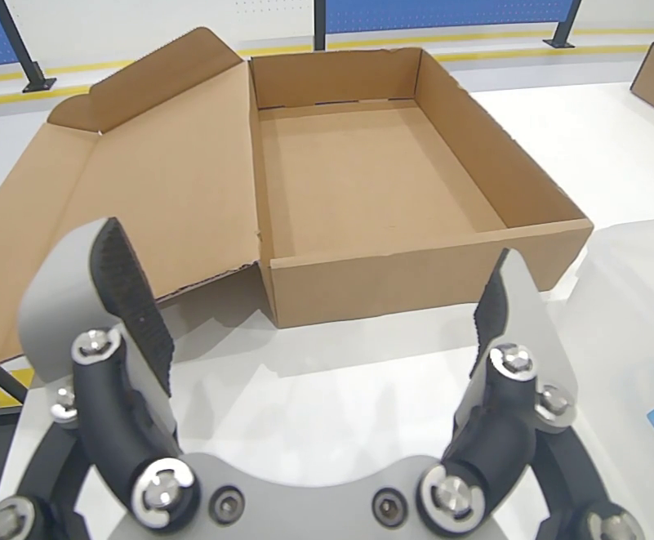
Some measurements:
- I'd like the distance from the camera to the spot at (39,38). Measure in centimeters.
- It's roughly 131.7 cm from the lens.
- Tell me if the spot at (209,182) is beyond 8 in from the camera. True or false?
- true
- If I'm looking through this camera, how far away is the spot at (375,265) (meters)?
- 0.236 m.
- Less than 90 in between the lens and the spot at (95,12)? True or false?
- true
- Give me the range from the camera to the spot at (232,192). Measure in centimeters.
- I'd say 27.5 cm.
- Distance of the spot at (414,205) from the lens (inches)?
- 14.4 in, roughly.
